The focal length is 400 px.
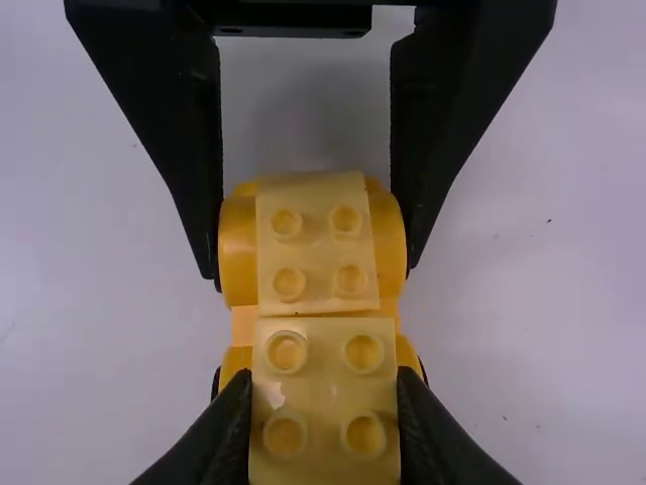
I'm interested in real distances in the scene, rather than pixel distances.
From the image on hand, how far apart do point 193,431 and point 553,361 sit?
4.85 inches

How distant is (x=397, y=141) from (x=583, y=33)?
0.393 ft

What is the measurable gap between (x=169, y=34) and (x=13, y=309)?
11.7 cm

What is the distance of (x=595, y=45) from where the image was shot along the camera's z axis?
173 millimetres

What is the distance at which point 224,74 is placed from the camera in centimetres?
16.6

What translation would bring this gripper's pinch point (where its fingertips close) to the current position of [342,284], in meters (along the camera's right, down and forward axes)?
(0.004, -0.026, 0.003)

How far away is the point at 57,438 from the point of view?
0.415 feet

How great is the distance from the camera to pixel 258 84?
16.5 cm

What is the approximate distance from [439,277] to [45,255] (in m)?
0.144

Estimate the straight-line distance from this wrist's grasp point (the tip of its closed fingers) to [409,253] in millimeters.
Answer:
50

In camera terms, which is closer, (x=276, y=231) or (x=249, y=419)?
(x=249, y=419)

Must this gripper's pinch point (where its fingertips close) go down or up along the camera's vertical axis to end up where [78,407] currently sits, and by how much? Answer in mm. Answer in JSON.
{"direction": "down", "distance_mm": 18}

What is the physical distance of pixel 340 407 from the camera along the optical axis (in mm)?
82

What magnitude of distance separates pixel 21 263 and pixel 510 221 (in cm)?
18.1

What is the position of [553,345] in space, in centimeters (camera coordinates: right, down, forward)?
(8.0, 3.4, 13.7)

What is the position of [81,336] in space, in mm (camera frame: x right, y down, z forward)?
(-84, 31, 135)

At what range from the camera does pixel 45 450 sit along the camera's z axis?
0.125m

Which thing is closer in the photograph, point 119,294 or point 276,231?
point 276,231

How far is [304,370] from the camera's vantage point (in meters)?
0.085

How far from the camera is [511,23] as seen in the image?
8.4 cm

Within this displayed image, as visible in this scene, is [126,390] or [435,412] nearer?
[435,412]

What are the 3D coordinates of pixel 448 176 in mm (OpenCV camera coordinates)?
(34, -19, 107)

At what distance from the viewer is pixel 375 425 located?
0.081 meters

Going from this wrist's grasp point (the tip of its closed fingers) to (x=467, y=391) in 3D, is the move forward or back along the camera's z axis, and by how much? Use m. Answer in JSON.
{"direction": "forward", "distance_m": 0.037}

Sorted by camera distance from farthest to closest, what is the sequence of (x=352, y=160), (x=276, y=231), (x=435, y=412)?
(x=352, y=160) > (x=276, y=231) > (x=435, y=412)

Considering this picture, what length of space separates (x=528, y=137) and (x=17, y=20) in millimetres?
224

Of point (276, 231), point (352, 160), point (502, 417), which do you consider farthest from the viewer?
point (352, 160)
